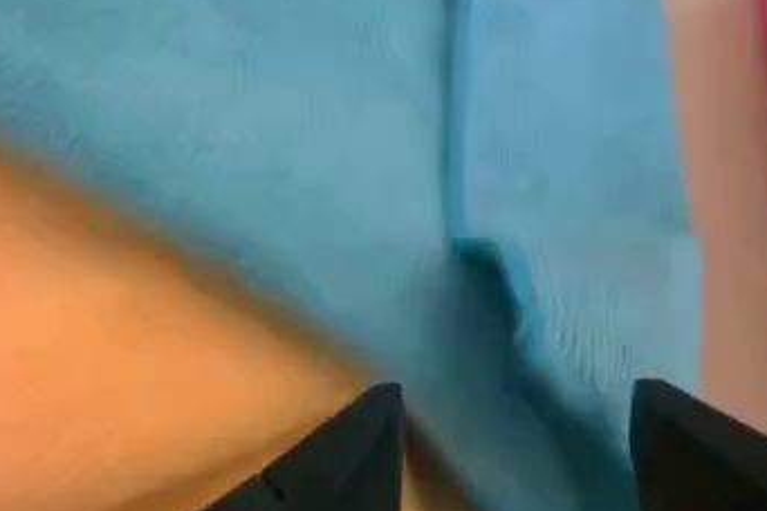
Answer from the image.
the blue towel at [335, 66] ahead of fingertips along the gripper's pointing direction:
0.082m.
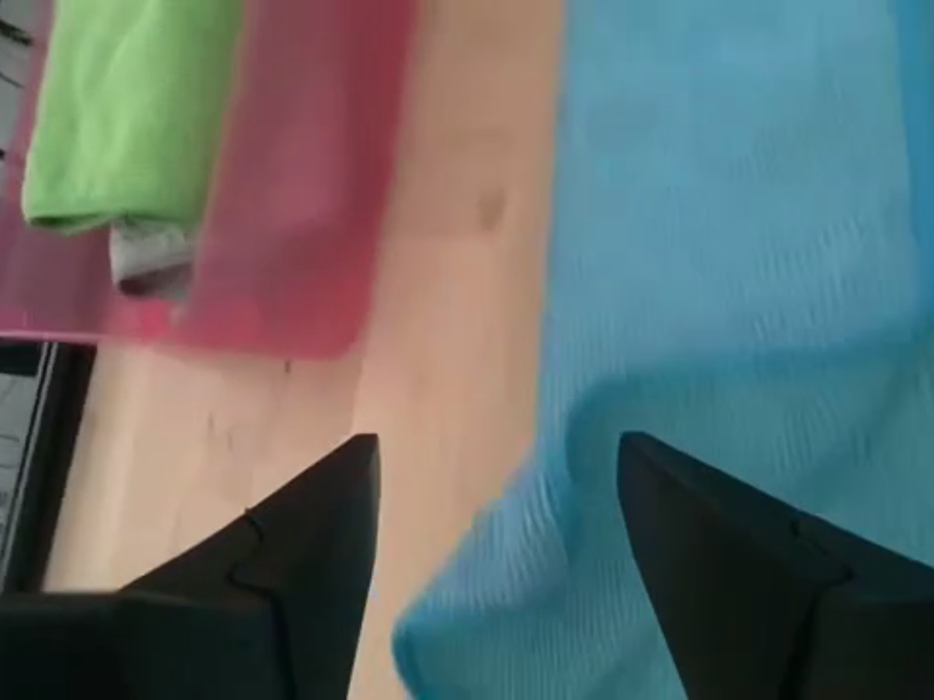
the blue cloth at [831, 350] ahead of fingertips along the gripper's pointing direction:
0.022m.
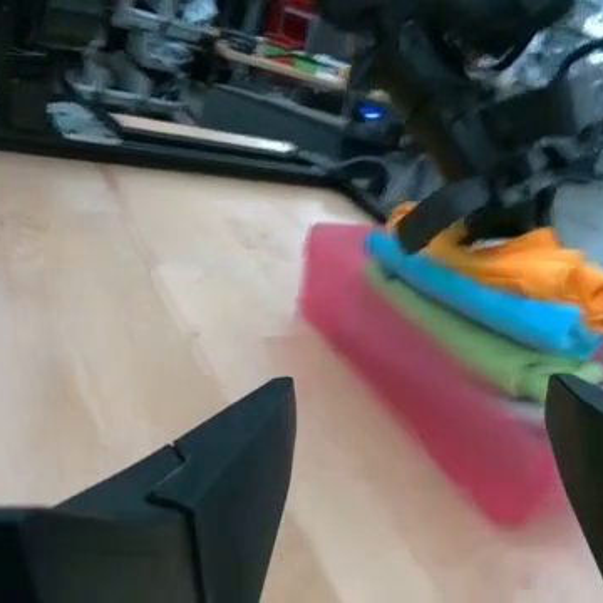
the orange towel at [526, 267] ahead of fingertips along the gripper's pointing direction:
0.200m.
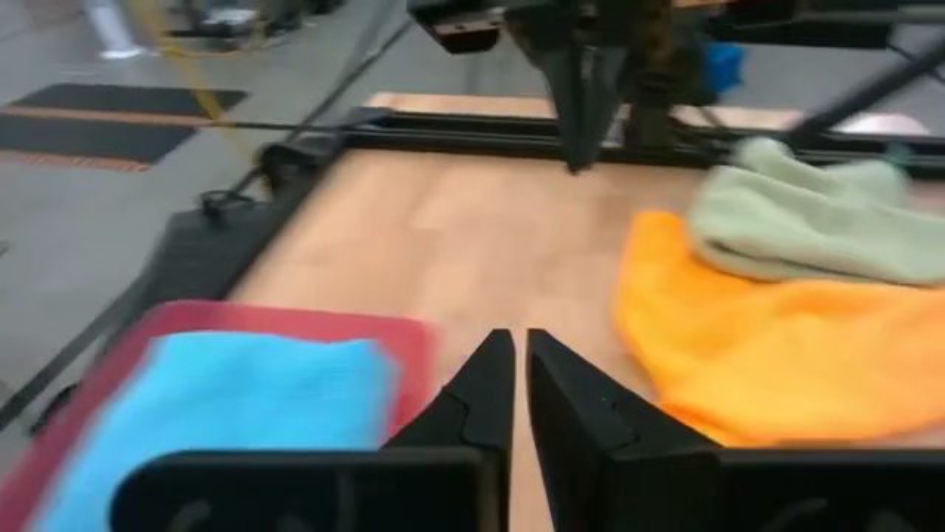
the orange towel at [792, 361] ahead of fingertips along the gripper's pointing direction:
0.182m.
